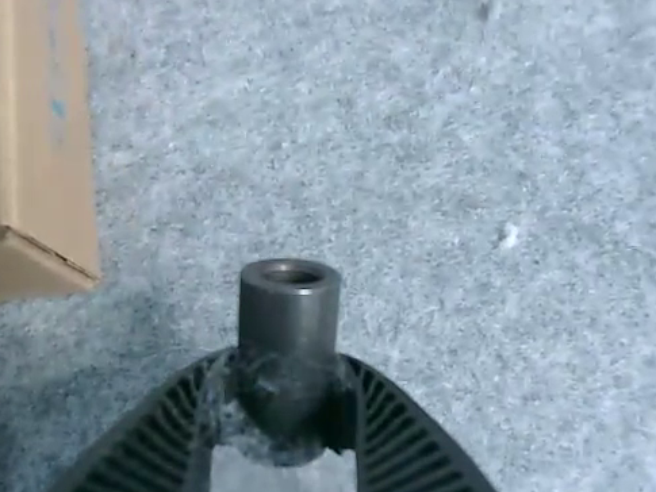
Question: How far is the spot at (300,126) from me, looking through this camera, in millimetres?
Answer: 205

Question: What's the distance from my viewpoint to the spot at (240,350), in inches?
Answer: 4.2

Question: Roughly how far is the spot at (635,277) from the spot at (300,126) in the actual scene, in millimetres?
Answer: 115

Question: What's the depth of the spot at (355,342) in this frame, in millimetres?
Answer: 184

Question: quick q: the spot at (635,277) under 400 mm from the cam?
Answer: yep

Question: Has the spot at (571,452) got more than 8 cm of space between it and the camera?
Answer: yep

